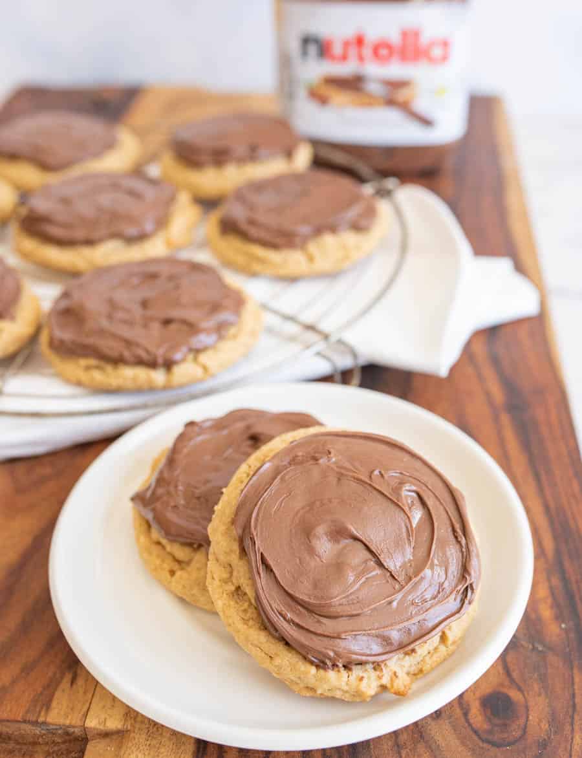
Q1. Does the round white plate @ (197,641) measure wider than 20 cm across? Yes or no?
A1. no

